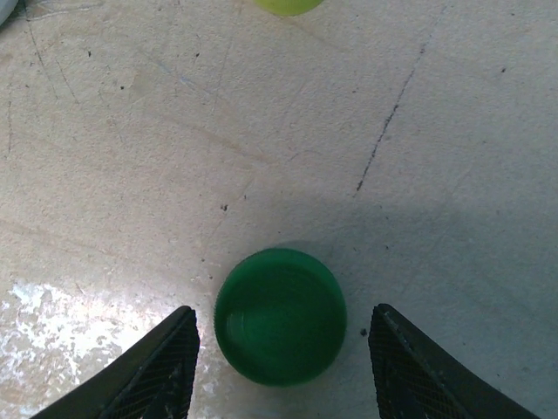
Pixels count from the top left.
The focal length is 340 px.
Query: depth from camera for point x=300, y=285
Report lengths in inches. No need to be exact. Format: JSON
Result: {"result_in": 4}
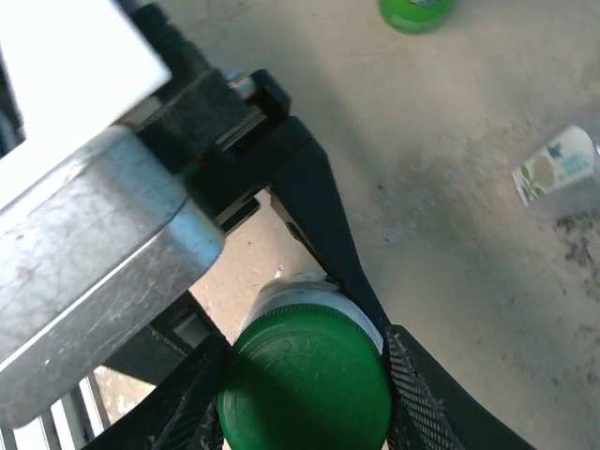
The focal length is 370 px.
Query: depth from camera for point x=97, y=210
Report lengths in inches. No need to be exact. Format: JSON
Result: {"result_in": 2}
